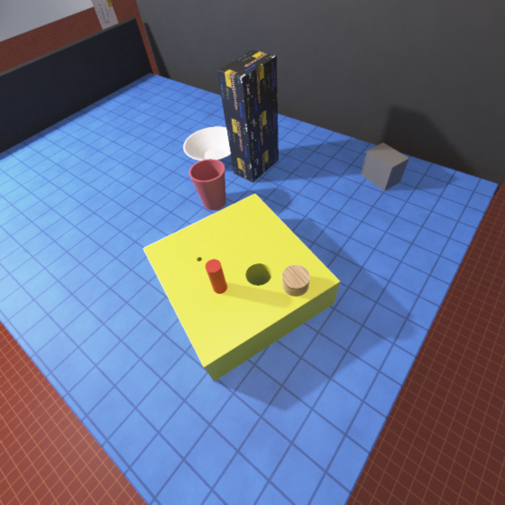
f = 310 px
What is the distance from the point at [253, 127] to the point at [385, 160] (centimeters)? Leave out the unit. 25.2
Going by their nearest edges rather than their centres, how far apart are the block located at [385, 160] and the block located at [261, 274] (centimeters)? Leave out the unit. 24.1
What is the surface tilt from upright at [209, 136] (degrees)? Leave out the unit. 51
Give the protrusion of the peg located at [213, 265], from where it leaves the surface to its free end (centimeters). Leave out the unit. 5.4
